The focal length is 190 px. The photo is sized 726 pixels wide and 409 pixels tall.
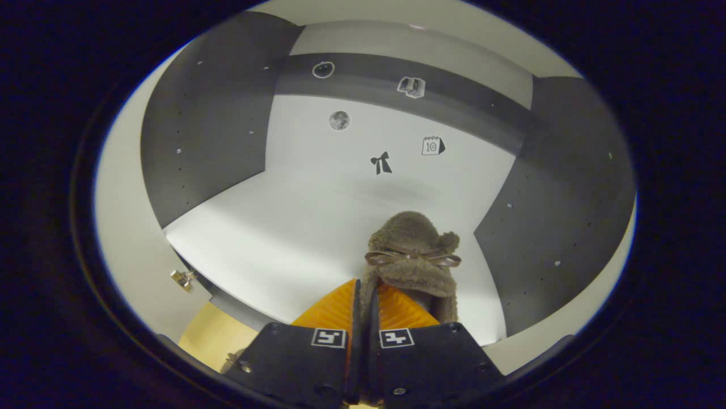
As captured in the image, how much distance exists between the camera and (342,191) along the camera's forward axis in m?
0.367

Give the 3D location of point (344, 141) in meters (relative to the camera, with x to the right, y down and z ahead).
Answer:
(-0.036, -0.139, 0.311)

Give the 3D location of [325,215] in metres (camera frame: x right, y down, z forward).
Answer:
(-0.061, 0.012, 0.286)

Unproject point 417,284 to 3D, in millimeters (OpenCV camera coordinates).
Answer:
(38, 61, 116)

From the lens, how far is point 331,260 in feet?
0.686

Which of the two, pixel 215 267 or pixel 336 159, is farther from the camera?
pixel 336 159

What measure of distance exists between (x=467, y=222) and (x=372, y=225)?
20.9cm

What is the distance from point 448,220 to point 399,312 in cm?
30.2

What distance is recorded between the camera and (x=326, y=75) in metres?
0.241

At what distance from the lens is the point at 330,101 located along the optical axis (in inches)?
10.72

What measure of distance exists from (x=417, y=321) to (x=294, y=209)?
257mm

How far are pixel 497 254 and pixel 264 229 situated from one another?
367 mm

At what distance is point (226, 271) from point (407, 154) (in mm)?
335

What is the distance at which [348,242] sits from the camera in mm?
245

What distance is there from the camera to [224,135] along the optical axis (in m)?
0.210

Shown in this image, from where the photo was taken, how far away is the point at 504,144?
9.38 inches

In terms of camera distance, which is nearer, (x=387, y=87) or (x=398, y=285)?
(x=398, y=285)

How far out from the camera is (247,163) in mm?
305

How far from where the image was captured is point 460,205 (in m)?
0.326

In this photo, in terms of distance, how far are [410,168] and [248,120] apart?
323 millimetres

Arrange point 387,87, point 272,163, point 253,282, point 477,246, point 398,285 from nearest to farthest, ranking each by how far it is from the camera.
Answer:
point 398,285, point 253,282, point 387,87, point 477,246, point 272,163

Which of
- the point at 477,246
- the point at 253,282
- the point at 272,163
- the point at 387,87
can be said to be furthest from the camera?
the point at 272,163

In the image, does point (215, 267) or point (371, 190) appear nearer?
point (215, 267)
